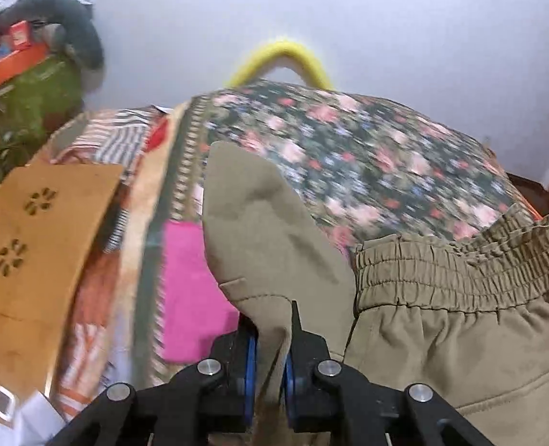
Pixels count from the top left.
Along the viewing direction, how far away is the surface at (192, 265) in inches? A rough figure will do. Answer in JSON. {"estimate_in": 14}
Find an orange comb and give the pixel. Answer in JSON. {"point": null}
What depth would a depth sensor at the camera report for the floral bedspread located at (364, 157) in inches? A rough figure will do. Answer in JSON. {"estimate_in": 21}
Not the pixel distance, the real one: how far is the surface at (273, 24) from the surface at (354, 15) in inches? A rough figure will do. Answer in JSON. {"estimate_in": 14}
